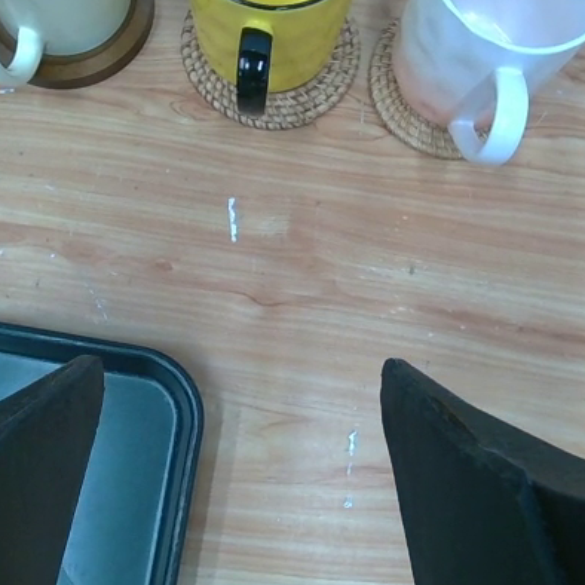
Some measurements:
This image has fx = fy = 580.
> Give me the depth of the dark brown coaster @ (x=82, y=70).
333 millimetres.
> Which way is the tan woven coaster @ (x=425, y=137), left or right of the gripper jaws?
I'm going with right.
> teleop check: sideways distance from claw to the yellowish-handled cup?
Looks like 5 millimetres right.
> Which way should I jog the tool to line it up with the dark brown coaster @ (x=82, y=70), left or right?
Left, that's it.
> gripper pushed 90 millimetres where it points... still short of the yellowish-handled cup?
yes
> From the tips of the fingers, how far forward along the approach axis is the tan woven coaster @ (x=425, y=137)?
211 millimetres or so.
